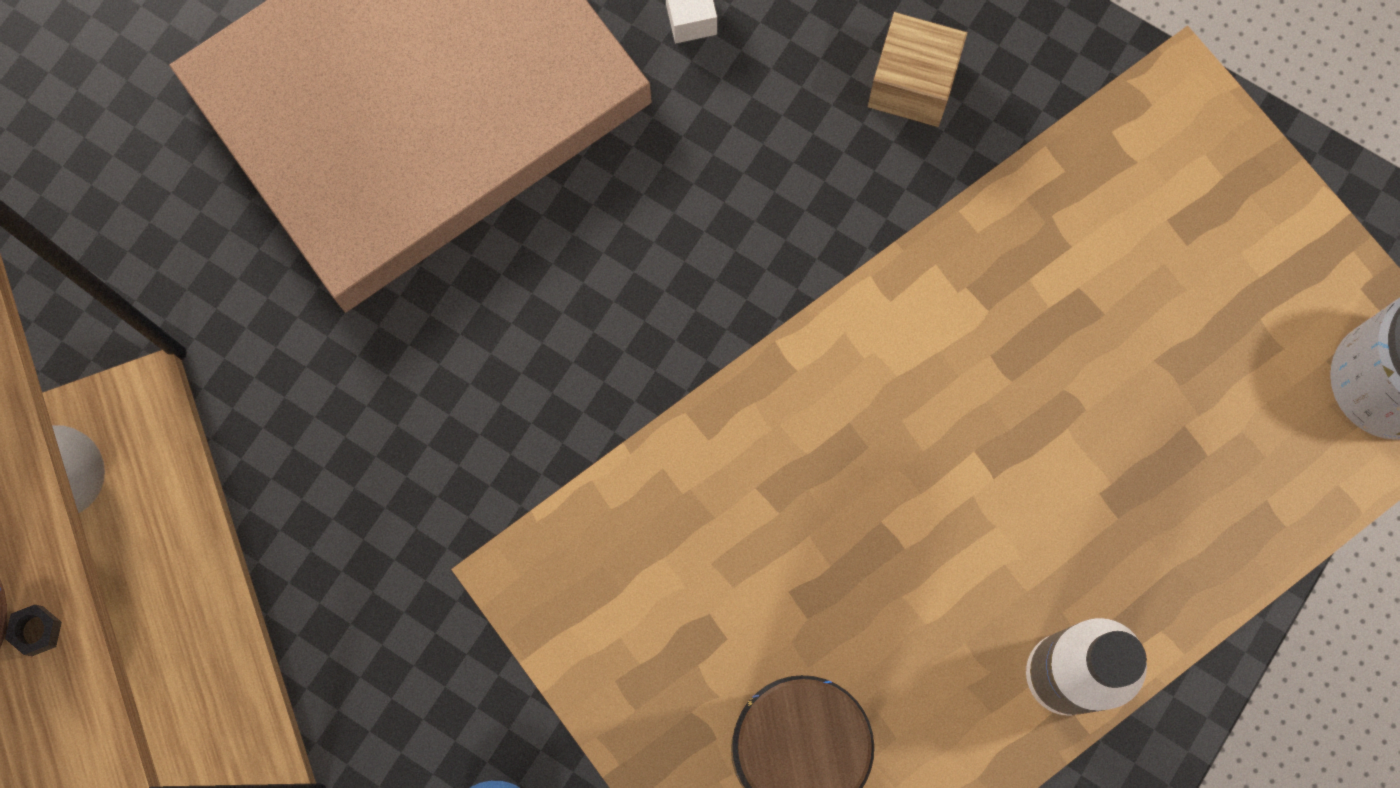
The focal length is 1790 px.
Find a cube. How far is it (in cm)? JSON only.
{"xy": [916, 69], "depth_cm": 113.9}
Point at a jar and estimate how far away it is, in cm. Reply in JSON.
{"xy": [802, 737], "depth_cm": 95.6}
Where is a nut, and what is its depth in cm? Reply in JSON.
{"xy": [20, 623], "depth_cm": 78.4}
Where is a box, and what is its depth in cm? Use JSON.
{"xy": [405, 117], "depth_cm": 114.8}
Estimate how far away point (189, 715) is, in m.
1.090
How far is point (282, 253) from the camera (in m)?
1.168
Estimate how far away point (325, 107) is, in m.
1.150
